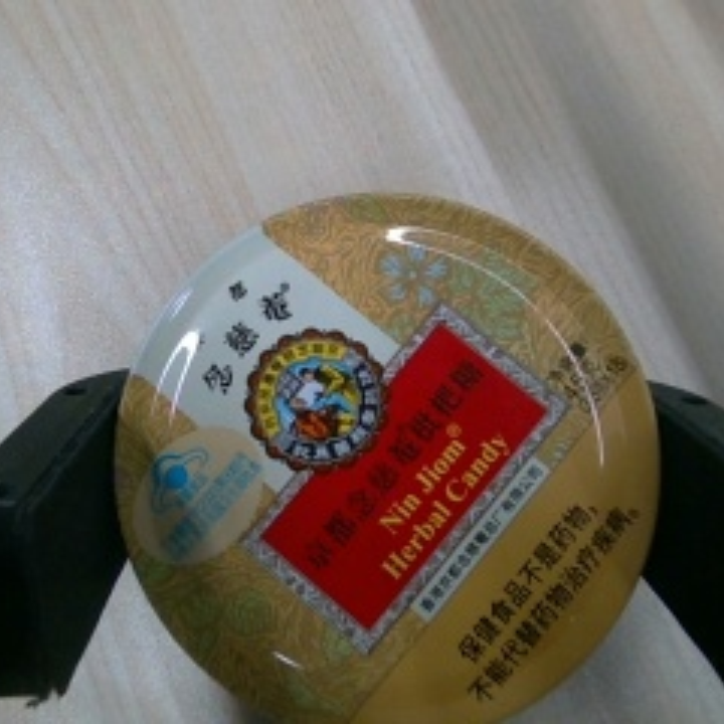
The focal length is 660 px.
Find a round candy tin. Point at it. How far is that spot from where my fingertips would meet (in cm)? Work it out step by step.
Where the fingertips would meet: pixel (358, 399), depth ≈ 11.2 cm
Round candy tin: pixel (390, 444), depth ≈ 7.2 cm
Forward = object depth - fingertip depth = 7.2 - 11.2 = -4.0 cm
Right of the fingertips ≈ 0.0 cm
Down from the fingertips ≈ 0.3 cm
Straight-line distance = √(forward² + right² + down²) = √((-4.0)² + 0.0² + 0.3²) = 4.0 cm
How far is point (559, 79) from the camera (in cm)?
11.6
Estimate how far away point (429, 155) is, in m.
0.12
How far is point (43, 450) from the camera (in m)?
0.07
